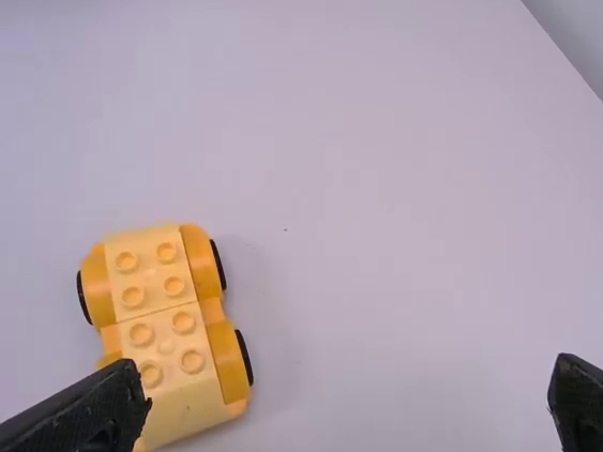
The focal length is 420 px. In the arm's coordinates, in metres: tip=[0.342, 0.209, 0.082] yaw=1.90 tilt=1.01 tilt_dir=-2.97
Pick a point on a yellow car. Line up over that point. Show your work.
Yellow car: at (166, 334)
Going straight down, the gripper lands at: (284, 429)
Gap right in the picture ≈ -0.053 m
Gap up in the picture ≈ 0.030 m
Picture right, in the arm's axes = (cos(yaw), sin(yaw)) = (cos(1.90), sin(1.90)) = (-0.323, 0.946)
Picture up, in the arm's axes = (-sin(yaw), cos(yaw)) = (-0.946, -0.323)
Move = gap right × picture right + gap up × picture up = -0.053 × (-0.323, 0.946) + 0.030 × (-0.946, -0.323) = (-0.011, -0.060) m
New position = tip + move = (0.342, 0.209) + (-0.011, -0.060) = (0.331, 0.149) m
Distance to move = √((-0.011)² + (-0.060)²) = 0.061 m
Already lined up (within 0.02 m)? 0.061 ≥ 0.02, so no
